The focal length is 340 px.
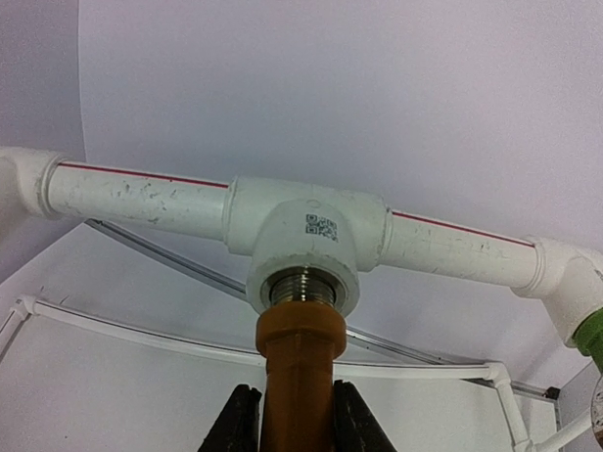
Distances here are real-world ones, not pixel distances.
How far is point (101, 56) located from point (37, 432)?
645mm

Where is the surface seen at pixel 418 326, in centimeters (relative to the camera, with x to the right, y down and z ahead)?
(21.0, 17.9, 56.3)

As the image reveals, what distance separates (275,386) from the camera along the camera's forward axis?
0.269 feet

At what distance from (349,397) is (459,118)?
395 millimetres

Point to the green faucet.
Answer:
(600, 331)

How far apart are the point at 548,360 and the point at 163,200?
70.6cm

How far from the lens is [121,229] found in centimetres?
69.8

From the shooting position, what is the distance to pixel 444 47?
0.34m

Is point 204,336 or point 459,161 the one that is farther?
point 204,336

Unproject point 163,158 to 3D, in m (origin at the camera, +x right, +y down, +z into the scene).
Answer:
(-0.251, -0.123, 0.575)

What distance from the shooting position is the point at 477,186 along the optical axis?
1.353 feet

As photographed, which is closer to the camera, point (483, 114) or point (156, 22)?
point (483, 114)

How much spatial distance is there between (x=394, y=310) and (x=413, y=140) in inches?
11.82

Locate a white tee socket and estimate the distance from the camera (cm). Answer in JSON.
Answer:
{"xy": [302, 253], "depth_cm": 10.5}

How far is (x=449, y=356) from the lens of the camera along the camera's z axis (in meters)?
0.57

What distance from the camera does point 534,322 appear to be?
0.47 m

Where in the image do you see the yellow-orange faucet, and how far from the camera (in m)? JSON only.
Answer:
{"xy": [298, 376], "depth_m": 0.082}

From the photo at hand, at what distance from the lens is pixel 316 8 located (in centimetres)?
36.8

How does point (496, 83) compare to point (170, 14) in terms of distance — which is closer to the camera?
point (496, 83)

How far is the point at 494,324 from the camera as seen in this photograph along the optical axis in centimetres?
50.5
